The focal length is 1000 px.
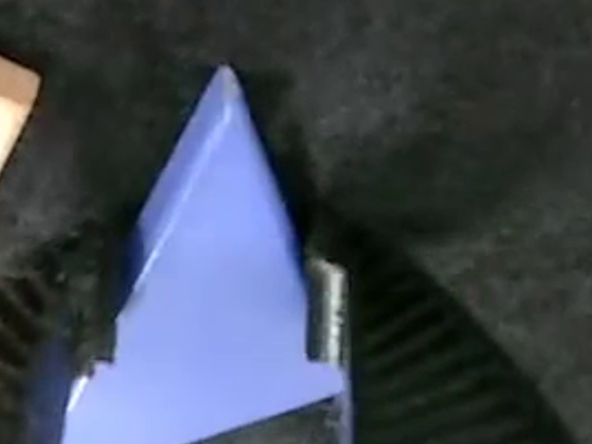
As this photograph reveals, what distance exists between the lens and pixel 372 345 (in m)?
0.11

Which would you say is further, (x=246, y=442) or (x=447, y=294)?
(x=246, y=442)

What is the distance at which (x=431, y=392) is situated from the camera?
0.333 feet

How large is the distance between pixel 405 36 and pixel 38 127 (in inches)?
1.70

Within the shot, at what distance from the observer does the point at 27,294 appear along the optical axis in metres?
0.11

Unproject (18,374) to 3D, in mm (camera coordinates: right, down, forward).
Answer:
(-28, 15, 101)

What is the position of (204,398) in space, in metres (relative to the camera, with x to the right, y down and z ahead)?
(-0.012, 0.023, 0.135)

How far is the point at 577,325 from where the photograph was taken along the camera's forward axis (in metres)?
0.14

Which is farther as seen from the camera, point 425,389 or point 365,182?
point 365,182

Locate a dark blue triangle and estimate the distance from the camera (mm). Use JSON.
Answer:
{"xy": [206, 286], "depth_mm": 121}

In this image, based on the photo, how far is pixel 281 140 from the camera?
4.61 inches

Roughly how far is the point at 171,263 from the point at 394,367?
0.03 metres

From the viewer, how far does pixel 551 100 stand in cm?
11.8

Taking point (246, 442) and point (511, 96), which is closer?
point (511, 96)

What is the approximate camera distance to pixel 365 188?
122mm

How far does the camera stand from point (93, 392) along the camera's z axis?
132 millimetres

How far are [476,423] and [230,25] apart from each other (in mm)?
47
